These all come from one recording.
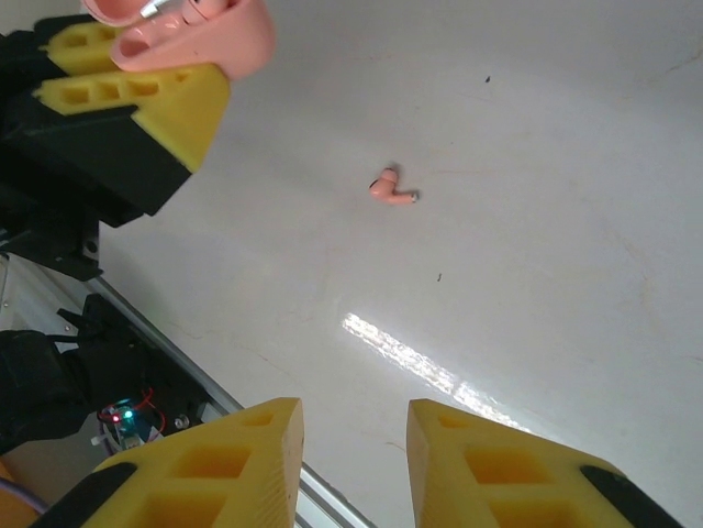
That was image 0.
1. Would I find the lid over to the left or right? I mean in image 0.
Left.
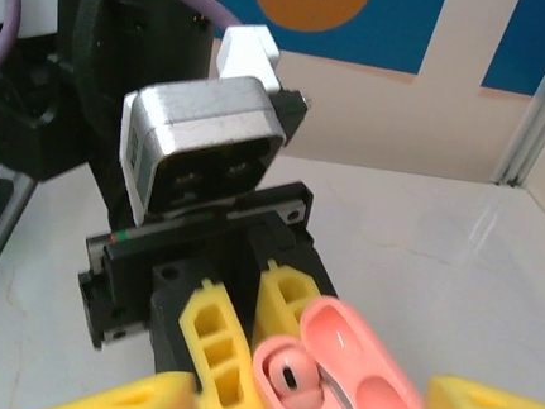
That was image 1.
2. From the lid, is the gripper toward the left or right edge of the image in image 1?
Left.
